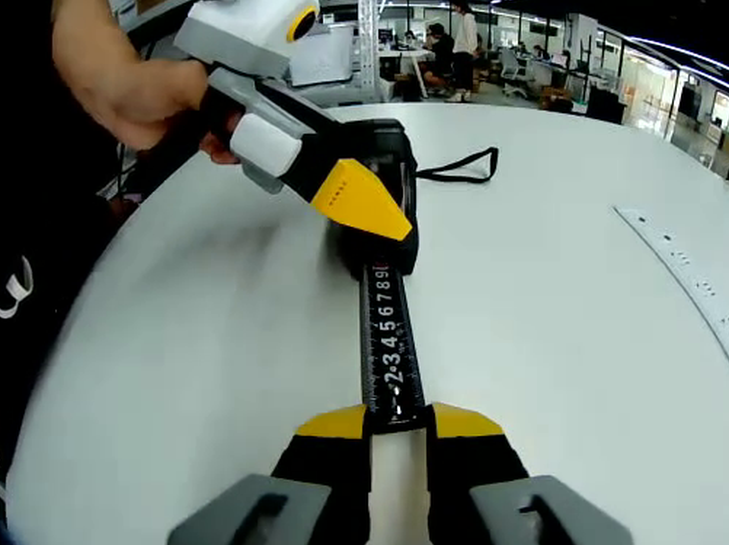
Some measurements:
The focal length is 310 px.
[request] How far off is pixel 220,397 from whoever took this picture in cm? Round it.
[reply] around 14 centimetres
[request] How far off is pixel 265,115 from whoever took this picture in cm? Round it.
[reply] around 13 centimetres
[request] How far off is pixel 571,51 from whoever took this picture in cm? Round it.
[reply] around 337 centimetres
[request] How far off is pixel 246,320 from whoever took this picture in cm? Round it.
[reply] around 17 centimetres
